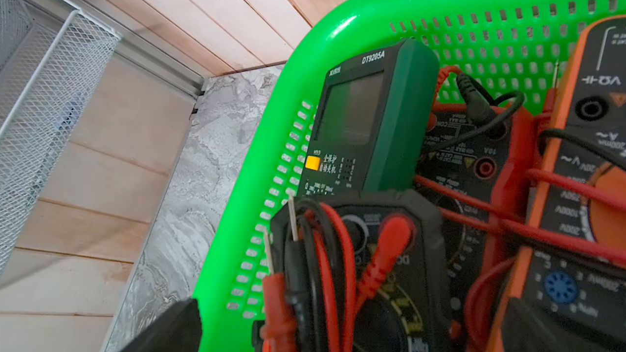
Is the gripper to the left of the bright green perforated plastic basket at pixel (501, 16) in the image?
yes
Along the approach vector, what's the offset from the TCP to the bright green perforated plastic basket at pixel (501, 16), in inches?
4.3 inches
